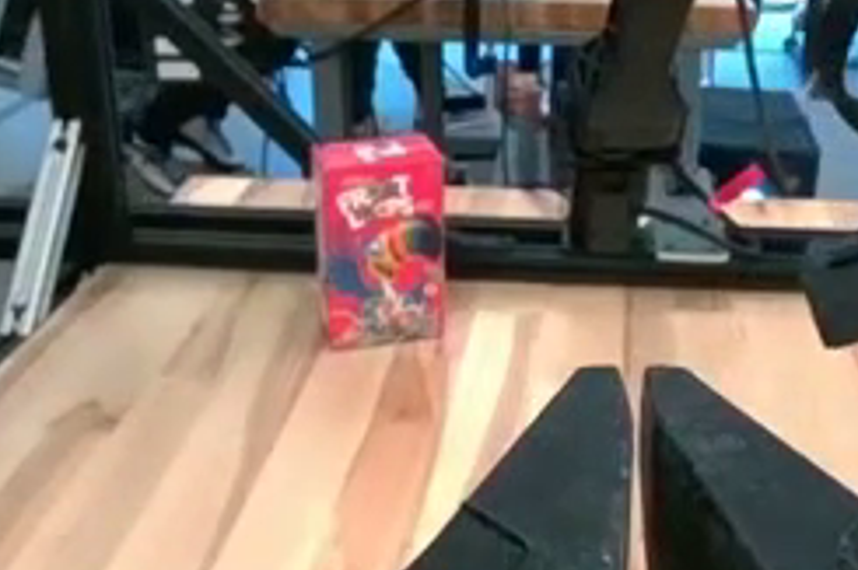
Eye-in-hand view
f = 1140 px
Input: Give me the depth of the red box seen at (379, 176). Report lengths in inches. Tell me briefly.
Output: From where the picture was taken, the red box seen at (379, 176) is about 26.1in away.
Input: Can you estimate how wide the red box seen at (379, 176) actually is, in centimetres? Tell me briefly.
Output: The true width of the red box seen at (379, 176) is 7.3cm.
